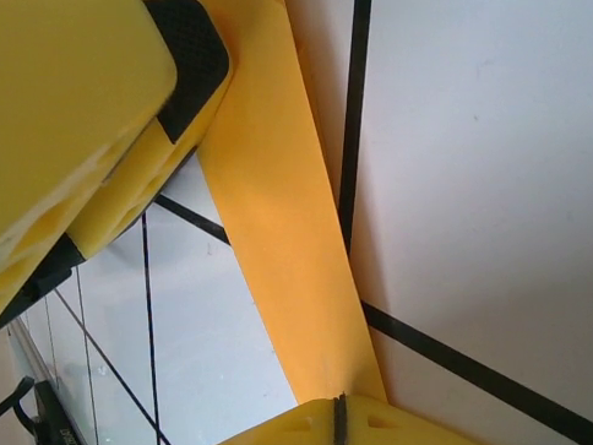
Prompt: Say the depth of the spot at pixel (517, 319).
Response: 0.064 meters

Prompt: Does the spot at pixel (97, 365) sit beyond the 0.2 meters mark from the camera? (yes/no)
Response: Yes

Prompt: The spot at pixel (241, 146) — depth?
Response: 0.106 meters

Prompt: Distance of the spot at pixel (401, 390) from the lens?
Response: 0.084 meters

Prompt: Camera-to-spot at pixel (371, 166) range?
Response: 0.082 meters

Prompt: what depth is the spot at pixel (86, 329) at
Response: 0.270 meters

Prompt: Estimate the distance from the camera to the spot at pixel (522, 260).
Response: 0.062 meters

